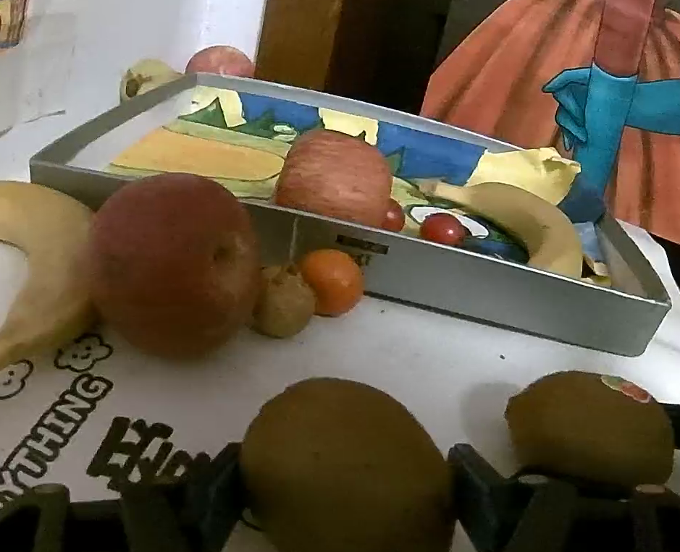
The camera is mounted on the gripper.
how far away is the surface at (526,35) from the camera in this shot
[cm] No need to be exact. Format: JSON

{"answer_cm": 66}

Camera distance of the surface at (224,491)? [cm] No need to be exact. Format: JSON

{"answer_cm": 11}

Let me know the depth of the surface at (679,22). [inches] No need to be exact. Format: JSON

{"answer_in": 23}

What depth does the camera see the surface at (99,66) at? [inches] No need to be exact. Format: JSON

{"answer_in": 15}

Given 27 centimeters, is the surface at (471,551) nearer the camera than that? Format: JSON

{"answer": true}

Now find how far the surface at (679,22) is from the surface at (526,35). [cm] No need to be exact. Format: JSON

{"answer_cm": 24}

